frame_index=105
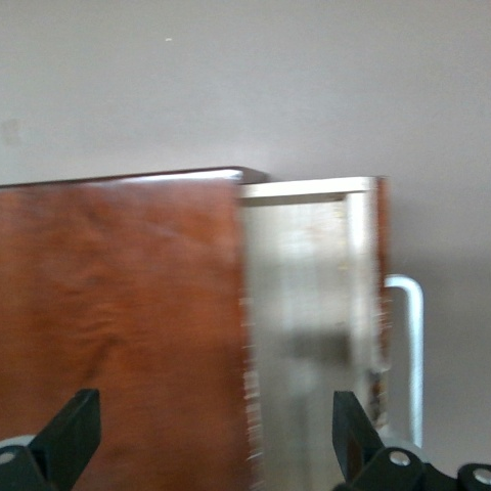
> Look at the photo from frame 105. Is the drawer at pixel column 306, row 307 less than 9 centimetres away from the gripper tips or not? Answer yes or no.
no
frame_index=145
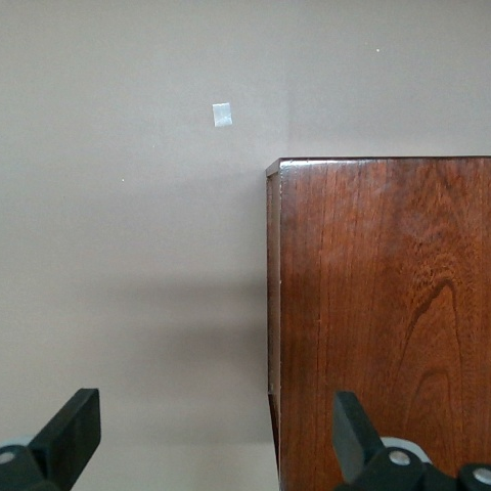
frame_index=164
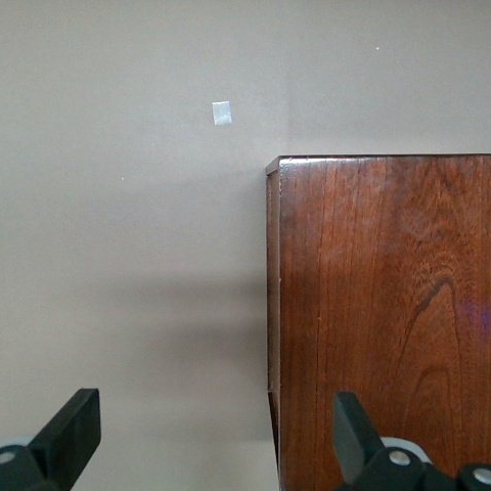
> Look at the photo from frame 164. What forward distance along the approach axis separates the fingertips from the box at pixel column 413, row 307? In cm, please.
21.1 centimetres
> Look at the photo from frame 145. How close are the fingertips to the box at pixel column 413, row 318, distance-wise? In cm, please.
27.4 centimetres
